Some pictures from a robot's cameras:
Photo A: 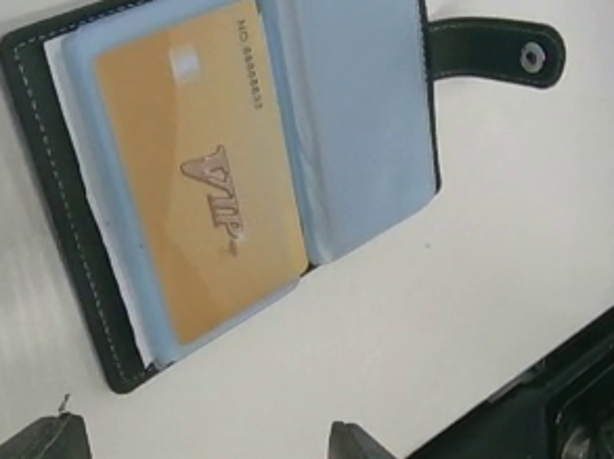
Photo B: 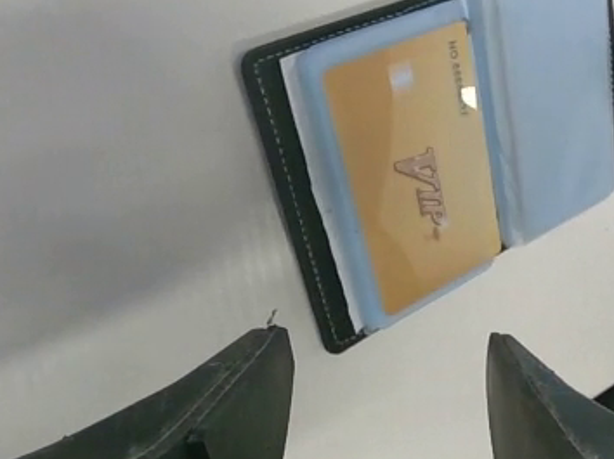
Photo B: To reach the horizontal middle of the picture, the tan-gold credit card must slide left.
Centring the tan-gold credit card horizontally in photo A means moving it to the right.
